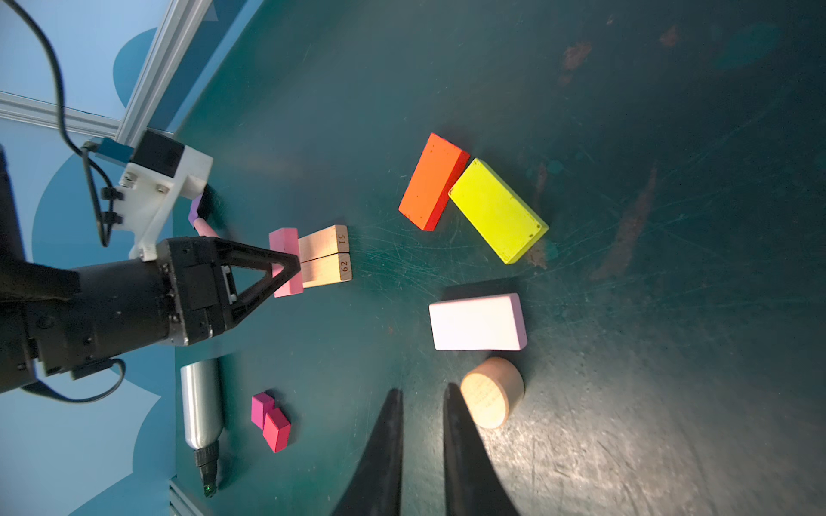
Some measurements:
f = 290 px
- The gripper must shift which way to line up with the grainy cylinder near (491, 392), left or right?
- I'd say right.
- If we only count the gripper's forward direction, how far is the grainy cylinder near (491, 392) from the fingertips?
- Around 4.5 centimetres to go.
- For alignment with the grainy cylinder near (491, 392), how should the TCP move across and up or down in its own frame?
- Move the gripper 4.4 centimetres right and 5.7 centimetres down.
